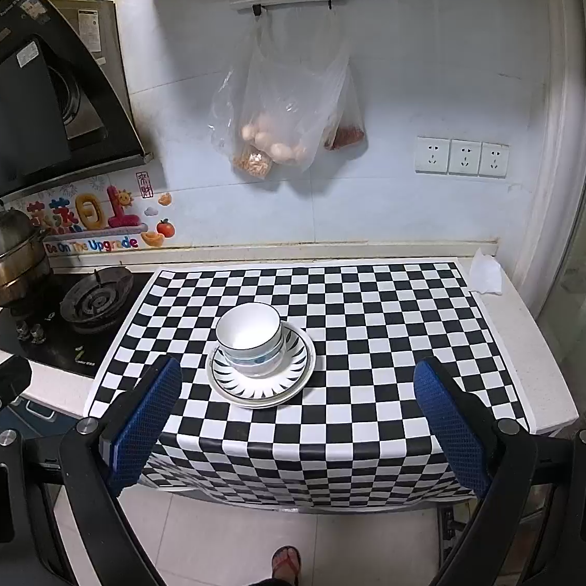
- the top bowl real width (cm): 11.0
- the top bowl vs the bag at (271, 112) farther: bag
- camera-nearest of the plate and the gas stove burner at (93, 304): plate
